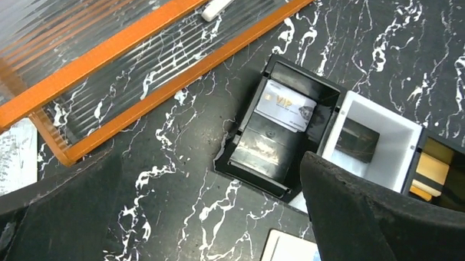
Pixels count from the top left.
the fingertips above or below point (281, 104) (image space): Below.
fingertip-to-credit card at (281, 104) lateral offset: 108 millimeters to the right.
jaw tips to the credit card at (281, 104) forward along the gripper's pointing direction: 244 millimeters.
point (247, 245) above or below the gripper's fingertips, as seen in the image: Below.
